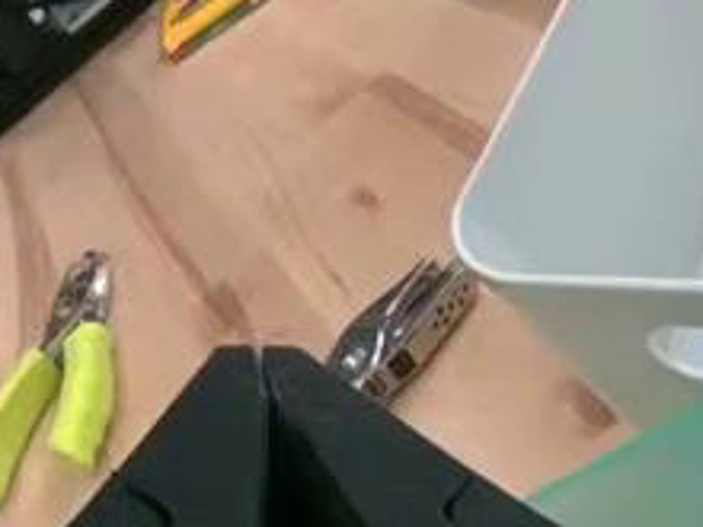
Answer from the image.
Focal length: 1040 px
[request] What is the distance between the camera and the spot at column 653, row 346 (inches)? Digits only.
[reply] 8
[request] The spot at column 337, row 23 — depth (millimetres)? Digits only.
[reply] 519
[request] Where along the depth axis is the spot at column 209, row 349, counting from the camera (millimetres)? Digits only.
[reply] 388
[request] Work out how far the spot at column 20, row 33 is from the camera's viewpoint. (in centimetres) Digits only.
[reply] 69
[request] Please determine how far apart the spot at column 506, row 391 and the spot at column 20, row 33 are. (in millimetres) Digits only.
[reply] 513
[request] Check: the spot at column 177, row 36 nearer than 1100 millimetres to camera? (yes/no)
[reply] yes
